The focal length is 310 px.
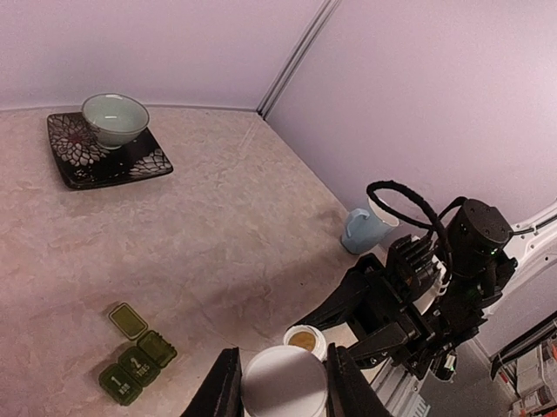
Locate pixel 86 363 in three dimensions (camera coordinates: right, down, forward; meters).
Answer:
(-0.201, 0.161, 0.248)

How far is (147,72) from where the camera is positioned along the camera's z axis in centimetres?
59.5

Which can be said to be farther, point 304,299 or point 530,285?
point 530,285

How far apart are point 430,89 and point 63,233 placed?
0.787 meters

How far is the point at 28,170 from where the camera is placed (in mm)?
353

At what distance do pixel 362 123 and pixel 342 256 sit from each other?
1.241 ft

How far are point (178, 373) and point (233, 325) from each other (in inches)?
4.05

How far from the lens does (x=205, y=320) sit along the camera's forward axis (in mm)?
366

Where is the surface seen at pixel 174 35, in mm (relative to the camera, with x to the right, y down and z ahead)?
(-226, -375, 563)

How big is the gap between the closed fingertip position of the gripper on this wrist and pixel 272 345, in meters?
0.323

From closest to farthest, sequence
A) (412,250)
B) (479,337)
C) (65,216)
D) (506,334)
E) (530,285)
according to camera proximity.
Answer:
1. (412,250)
2. (65,216)
3. (530,285)
4. (506,334)
5. (479,337)

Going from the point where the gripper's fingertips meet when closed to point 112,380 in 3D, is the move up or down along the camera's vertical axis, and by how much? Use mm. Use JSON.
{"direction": "down", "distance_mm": 115}

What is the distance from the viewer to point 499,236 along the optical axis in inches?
9.02

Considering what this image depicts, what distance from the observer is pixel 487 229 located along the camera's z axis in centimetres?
23.1

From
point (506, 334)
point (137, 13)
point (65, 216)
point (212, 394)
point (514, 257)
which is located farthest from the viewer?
point (506, 334)

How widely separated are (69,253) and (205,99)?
578mm

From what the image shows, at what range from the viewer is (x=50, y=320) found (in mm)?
254

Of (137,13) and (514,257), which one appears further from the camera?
(137,13)

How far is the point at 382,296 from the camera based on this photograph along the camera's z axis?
0.241m

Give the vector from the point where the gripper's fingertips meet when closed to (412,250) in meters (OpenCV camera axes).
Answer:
(0.084, -0.024, 0.089)

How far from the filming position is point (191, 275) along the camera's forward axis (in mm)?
402

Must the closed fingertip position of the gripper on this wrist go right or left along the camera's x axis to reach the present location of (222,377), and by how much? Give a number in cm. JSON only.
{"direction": "left", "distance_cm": 1.7}

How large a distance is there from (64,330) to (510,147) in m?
0.851

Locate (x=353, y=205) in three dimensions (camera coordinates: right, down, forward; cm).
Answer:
(20.8, -1.0, 84.3)

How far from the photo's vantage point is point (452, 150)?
2.111 ft

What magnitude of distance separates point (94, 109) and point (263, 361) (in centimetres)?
51.5

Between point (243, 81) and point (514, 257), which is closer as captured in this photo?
point (514, 257)
